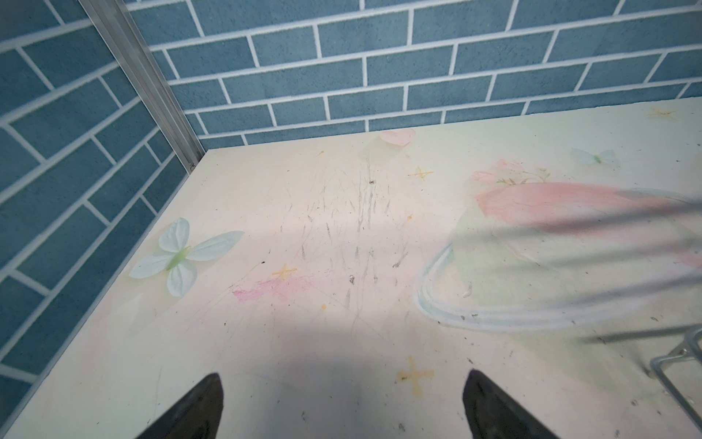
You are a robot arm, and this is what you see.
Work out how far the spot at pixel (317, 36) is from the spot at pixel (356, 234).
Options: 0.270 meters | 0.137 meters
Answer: 0.270 meters
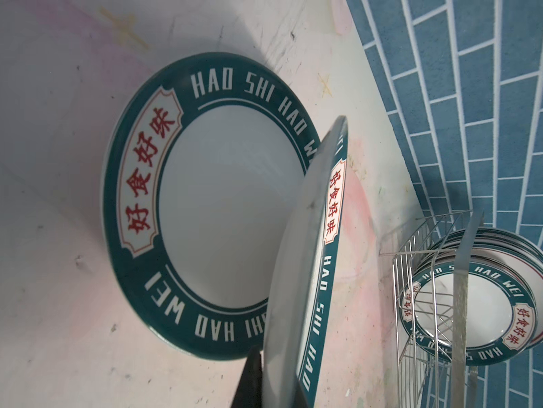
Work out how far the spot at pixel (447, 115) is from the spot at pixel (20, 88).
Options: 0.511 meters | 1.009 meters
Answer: 0.511 meters
